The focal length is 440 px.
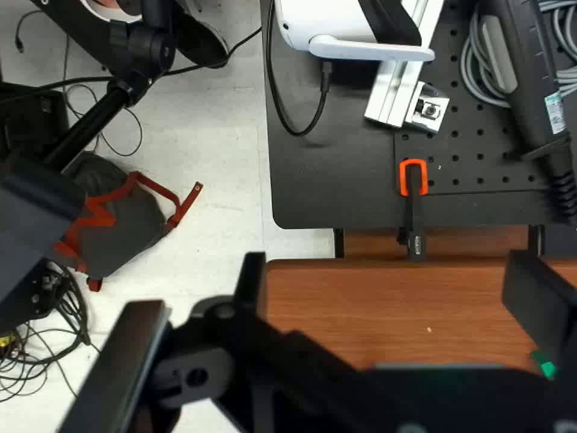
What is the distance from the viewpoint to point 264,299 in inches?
5.58

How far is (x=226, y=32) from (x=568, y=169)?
107.4cm

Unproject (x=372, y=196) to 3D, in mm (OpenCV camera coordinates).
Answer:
(95, -22, 492)

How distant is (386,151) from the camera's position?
479 millimetres

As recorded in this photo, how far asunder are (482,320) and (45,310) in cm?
139.4

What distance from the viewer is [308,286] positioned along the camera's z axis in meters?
0.517

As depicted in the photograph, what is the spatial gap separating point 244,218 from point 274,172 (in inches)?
33.37

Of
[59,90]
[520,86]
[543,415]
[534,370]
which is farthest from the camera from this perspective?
[59,90]

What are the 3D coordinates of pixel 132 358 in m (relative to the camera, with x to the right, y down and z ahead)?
(-0.033, 0.030, 0.097)

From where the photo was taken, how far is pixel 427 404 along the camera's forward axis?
3.18 inches

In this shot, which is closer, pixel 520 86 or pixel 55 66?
pixel 520 86

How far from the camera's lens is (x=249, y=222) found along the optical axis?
1.349 metres

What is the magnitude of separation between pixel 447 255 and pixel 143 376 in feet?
1.715

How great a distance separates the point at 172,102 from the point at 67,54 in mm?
377

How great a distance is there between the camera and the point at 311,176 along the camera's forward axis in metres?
0.502

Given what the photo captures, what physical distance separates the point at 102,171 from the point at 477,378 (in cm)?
124.2

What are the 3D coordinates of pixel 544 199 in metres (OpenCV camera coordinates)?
(0.271, -0.017, 0.451)

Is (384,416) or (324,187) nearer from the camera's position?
(384,416)

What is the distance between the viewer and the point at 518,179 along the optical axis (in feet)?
1.474

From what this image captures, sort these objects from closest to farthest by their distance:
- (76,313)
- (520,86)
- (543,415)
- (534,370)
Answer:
(543,415) < (520,86) < (534,370) < (76,313)

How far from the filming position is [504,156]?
0.449 meters

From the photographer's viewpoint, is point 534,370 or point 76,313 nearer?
point 534,370

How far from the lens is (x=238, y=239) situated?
136.2 centimetres
